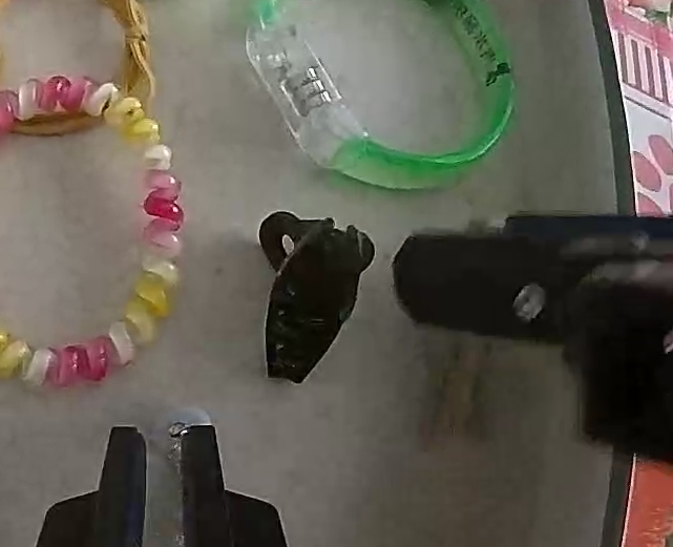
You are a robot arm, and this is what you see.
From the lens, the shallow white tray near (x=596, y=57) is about 171mm away.
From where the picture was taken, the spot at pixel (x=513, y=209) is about 180mm away.
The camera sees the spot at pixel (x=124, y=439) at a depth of 109mm.
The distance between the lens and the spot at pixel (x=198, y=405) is 141mm.
